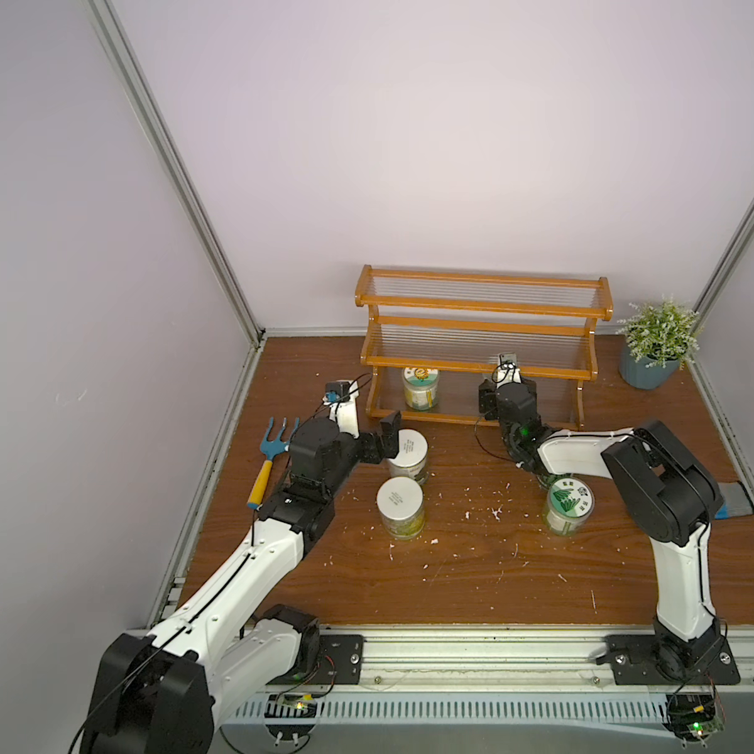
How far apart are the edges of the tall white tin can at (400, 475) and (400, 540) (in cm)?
12.0
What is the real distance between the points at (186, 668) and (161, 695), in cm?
2.4
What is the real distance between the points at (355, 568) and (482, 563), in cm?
23.5
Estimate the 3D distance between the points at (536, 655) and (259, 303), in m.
1.011
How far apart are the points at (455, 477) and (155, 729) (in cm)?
64.0
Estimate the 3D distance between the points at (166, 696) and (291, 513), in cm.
22.6
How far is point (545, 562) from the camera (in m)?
0.860
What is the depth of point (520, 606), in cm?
80.7
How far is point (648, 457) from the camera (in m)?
0.604
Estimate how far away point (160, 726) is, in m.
0.390
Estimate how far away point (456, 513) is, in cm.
91.3
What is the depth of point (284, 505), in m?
0.604
